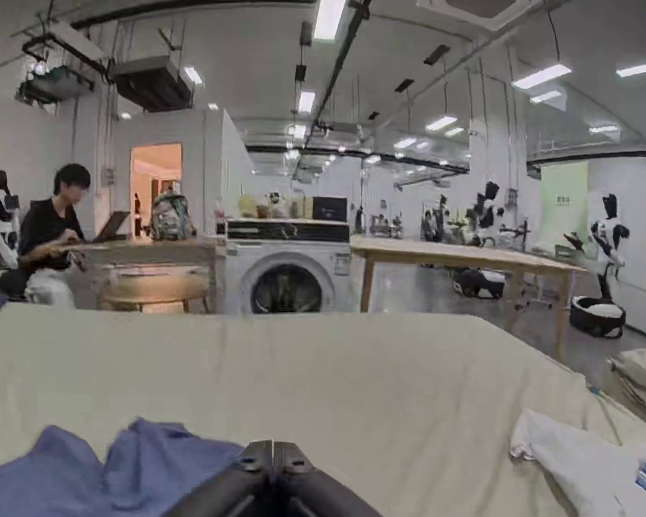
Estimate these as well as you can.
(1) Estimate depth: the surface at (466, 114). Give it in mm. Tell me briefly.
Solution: The surface at (466, 114) sits 6893 millimeters from the camera.
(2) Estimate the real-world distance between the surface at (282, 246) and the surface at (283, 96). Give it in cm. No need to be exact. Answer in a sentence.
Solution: The segment joining the surface at (282, 246) and the surface at (283, 96) has a length of 821 centimeters.
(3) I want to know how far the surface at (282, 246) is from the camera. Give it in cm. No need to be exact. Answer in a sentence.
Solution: The range from the camera to the surface at (282, 246) is 147 centimeters.
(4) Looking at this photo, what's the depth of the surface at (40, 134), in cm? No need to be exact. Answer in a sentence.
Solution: In camera coordinates, the surface at (40, 134) has a depth of 397 centimeters.
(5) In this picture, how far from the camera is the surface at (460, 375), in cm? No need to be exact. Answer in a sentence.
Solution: Along the camera's viewing axis, the surface at (460, 375) is 61 centimeters out.
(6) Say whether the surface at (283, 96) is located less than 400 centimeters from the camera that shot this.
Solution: no
